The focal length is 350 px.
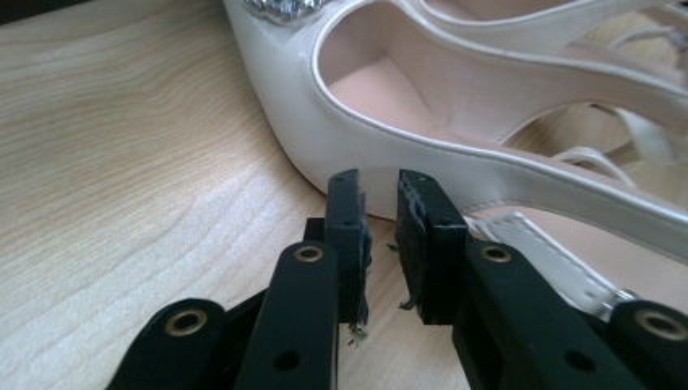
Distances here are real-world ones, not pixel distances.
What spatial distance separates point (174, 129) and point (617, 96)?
14.5cm

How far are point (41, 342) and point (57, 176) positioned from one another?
0.05 metres

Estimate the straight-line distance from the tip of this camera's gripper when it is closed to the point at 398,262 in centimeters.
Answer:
3.9

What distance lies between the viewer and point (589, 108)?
0.787 feet

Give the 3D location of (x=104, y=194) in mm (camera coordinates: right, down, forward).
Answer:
(-79, 0, 116)

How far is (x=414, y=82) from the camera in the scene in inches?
6.39

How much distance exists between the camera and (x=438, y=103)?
15.6cm

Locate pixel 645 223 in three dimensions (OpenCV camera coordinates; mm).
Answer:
(56, 5, 65)

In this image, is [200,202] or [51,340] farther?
[200,202]

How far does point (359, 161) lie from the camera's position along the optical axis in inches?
4.17

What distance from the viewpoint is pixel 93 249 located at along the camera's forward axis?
108mm

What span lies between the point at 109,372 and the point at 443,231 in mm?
100

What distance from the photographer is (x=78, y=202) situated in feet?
0.37

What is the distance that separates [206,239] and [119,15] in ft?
0.34

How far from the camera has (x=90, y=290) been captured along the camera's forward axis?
104mm

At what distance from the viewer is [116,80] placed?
134 millimetres

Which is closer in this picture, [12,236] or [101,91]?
[12,236]

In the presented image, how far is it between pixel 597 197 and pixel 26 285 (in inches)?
5.72

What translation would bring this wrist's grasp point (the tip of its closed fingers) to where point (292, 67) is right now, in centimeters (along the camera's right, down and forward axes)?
(-2.6, -4.3, 0.2)

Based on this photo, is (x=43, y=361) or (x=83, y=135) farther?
(x=83, y=135)

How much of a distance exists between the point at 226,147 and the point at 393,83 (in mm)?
82

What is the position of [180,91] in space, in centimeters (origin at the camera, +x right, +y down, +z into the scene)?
(-6.6, -4.2, 14.1)

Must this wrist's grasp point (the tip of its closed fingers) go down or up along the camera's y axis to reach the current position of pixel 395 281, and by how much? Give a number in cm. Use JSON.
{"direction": "down", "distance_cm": 3.2}

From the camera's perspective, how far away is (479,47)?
126mm

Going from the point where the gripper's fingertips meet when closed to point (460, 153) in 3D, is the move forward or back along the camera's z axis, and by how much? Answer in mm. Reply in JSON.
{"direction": "back", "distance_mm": 27}
